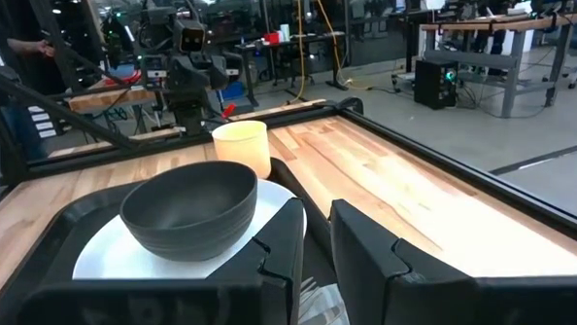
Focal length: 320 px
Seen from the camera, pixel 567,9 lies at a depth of 282.8 centimetres.
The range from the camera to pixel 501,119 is 307.3 centimetres.
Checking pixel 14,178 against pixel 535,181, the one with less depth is pixel 14,178.
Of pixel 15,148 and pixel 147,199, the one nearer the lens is pixel 147,199.
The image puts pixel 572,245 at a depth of 33.1 centimetres.
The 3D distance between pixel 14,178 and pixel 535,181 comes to 259.7 centimetres.
